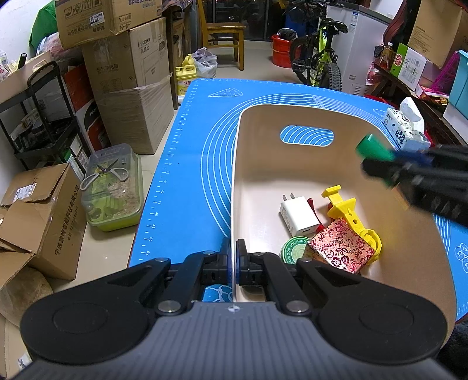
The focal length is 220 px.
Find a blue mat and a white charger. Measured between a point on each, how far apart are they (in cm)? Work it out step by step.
Blue mat: at (190, 163), depth ~ 35.5 cm
White charger: at (298, 216), depth ~ 26.4 cm
Gap across the image ~ 17.1 cm
Depth gap = 35.5 - 26.4 = 9.1 cm
Total distance = sqrt(gap across the image**2 + depth gap**2) = sqrt(17.1**2 + 9.1**2) = 19.4 cm
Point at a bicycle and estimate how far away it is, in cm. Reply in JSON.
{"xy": [318, 61], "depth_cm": 88.6}
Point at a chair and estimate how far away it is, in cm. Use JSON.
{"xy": [222, 32], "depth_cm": 150.7}
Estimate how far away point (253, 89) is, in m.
0.547
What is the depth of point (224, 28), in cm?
148.1
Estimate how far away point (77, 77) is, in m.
0.650
